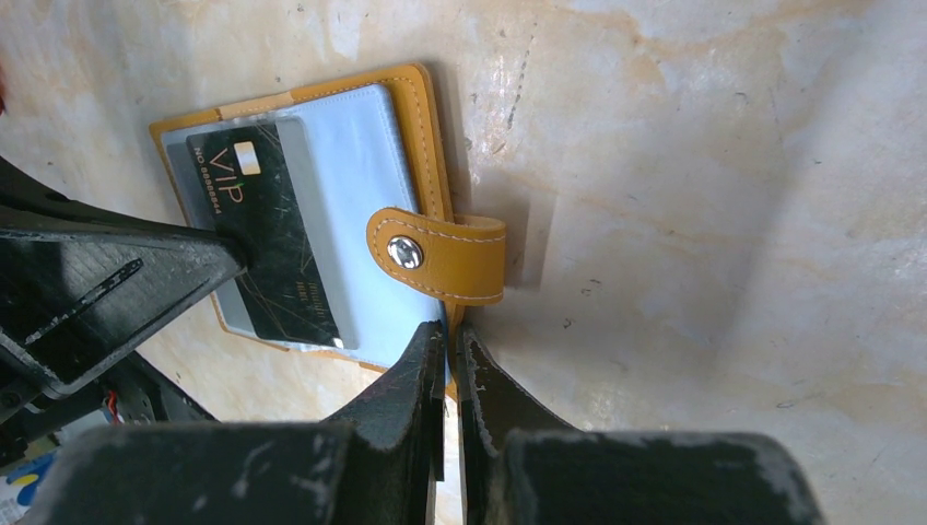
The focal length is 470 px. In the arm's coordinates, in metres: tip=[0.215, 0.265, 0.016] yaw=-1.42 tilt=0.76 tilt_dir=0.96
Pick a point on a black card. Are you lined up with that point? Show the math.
Black card: at (239, 161)
Spot straight below the gripper: (459, 325)
Error right in the image: about -0.083 m
Error up in the image: about 0.047 m
Image right, in the arm's axes = (cos(yaw), sin(yaw)) = (cos(-1.42), sin(-1.42)) = (0.150, -0.989)
Image up, in the arm's axes = (-sin(yaw), cos(yaw)) = (0.989, 0.150)
Move = error right * image right + error up * image up = -0.083 * (0.150, -0.989) + 0.047 * (0.989, 0.150) = (0.034, 0.089) m
New position = tip + move = (0.215, 0.265) + (0.034, 0.089) = (0.249, 0.354) m
Distance to move = sqrt(0.034^2 + 0.089^2) = 0.095 m
Lined up (within 0.02 m)? 0.095 >= 0.02, so no
